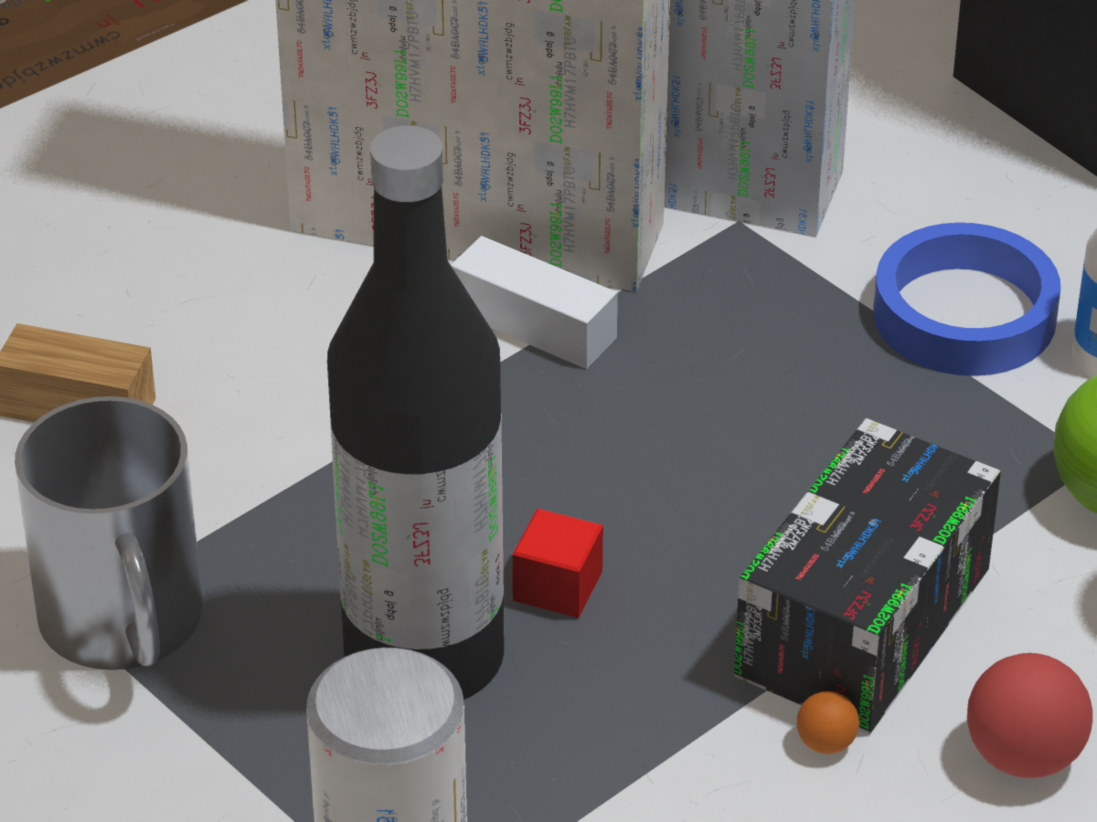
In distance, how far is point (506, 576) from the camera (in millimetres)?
1661

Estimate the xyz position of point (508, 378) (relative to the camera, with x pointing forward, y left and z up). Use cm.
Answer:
(176.8, 2.1, 1.7)

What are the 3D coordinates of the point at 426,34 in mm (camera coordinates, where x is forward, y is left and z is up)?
(1742, 62, 192)

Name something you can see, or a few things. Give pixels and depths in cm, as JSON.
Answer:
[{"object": "ball", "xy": [1029, 715], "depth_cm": 152.7}]

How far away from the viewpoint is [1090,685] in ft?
5.276

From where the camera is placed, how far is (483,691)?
160.5 centimetres

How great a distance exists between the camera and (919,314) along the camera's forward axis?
5.802 ft

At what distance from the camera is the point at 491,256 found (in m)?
1.791

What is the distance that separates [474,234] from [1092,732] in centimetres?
44.6

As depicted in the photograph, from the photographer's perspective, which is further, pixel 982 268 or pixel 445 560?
pixel 982 268

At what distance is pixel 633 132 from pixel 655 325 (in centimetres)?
11.1

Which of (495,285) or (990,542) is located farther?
(495,285)

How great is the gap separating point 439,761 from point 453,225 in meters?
0.464

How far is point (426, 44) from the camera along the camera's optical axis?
68.73 inches

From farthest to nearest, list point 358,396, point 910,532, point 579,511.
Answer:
point 579,511
point 910,532
point 358,396

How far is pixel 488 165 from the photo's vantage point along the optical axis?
5.866 feet

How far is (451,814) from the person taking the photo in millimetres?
1457

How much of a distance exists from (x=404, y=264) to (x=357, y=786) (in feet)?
0.722
